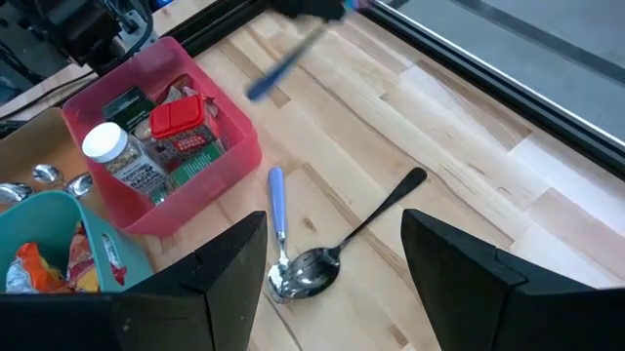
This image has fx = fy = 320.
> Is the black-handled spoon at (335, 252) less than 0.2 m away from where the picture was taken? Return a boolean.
false
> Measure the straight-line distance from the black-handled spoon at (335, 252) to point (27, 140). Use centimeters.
47.0 cm
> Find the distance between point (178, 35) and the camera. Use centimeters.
55.5 cm
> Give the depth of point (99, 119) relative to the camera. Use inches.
18.9 in
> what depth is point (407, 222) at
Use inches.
4.4 in
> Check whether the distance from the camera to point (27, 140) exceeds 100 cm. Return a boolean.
false
